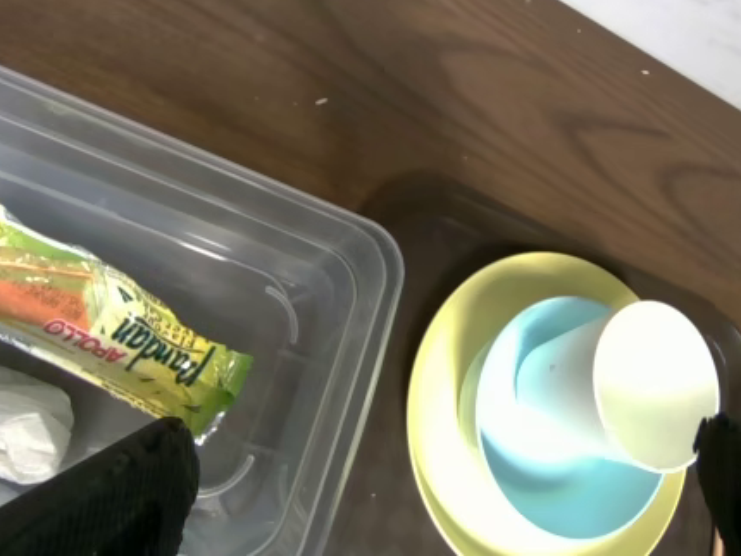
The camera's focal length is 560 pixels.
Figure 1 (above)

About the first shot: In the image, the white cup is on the right.
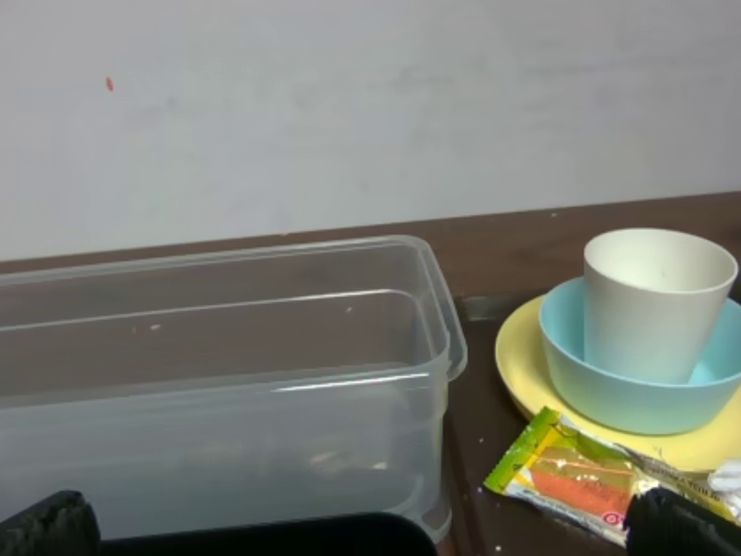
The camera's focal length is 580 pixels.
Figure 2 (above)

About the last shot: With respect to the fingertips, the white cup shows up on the right side of the frame.
